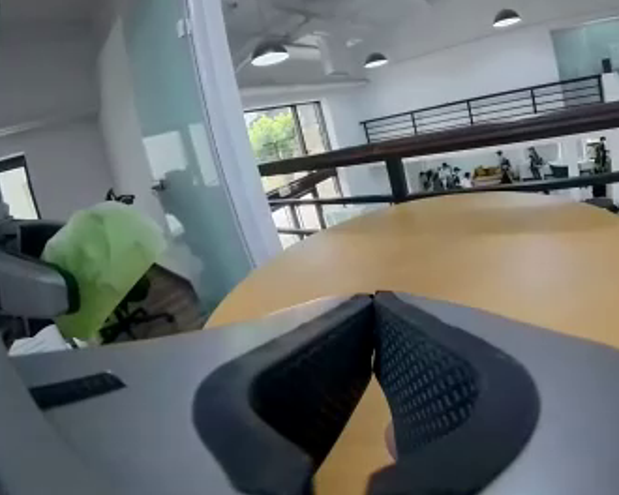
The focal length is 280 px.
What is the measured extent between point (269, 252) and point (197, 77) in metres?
0.95

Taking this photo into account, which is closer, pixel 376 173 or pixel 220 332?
pixel 220 332

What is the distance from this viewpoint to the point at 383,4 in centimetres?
417.5

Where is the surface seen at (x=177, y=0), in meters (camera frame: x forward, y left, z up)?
(1.078, 0.773, 1.169)

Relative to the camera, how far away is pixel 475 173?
216.92 inches

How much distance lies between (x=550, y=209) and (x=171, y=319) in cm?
263.0

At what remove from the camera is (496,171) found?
5268 millimetres

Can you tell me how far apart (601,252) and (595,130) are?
48.4cm

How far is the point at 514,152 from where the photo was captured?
493.2 cm

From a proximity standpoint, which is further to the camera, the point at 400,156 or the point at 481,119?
the point at 481,119

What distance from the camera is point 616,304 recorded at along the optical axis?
0.30 metres

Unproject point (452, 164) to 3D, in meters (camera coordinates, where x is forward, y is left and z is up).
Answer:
(5.785, -3.309, 1.814)

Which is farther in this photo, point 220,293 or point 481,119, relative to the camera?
point 481,119

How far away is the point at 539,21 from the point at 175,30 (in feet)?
22.19

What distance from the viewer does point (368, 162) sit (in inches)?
44.70

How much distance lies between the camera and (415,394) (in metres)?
0.09

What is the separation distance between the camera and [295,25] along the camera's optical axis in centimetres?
415.3

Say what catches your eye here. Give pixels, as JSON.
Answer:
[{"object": "cabbage", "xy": [104, 265]}]
